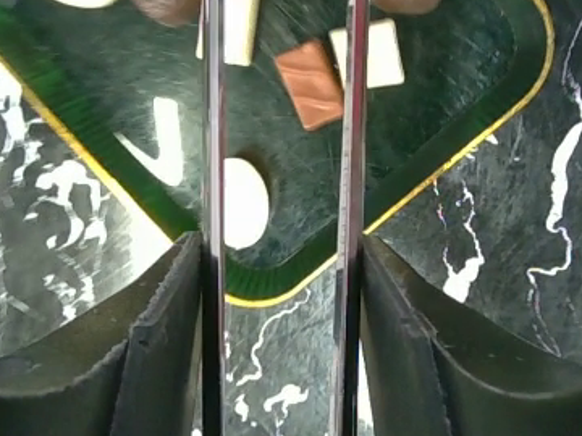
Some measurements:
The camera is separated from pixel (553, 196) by 27 centimeters.
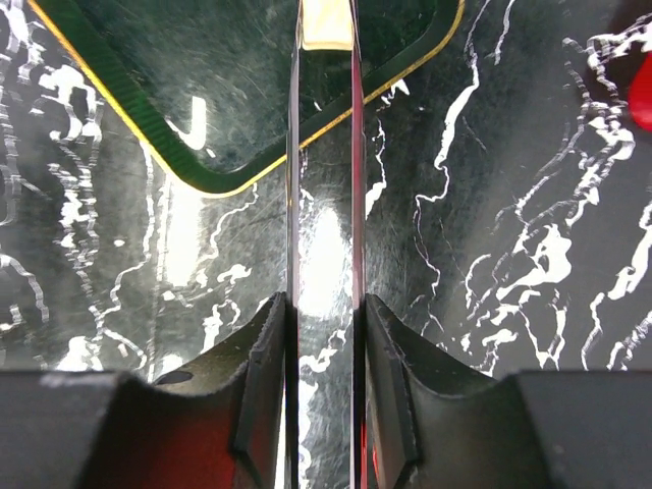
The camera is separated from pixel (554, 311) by 27 centimeters.
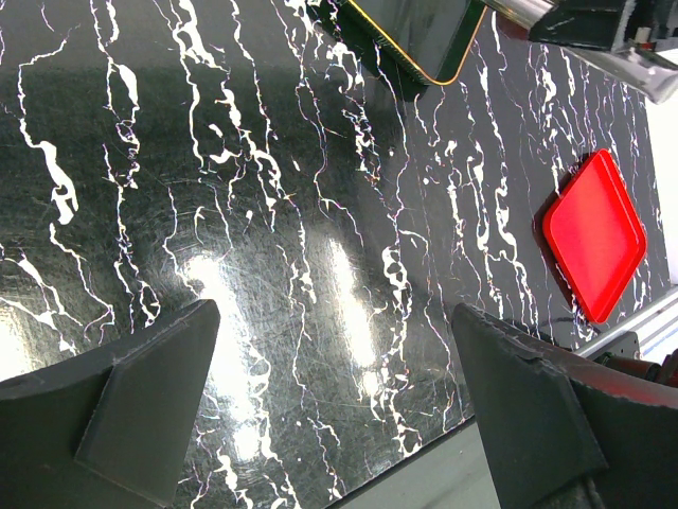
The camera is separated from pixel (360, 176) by 38 centimeters.
